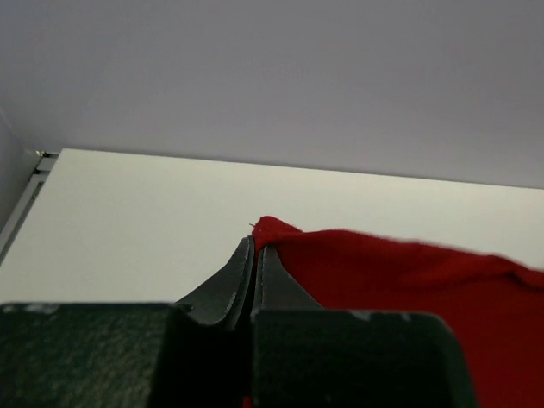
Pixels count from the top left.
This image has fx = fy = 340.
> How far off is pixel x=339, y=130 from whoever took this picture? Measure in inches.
16.1 in
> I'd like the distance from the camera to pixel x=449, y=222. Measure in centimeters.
43.4 cm
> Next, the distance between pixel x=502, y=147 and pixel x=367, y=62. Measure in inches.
9.3 in
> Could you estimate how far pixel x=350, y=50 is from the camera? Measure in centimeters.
32.6 cm
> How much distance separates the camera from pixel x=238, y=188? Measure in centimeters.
42.5 cm
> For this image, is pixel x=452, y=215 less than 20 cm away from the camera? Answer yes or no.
no
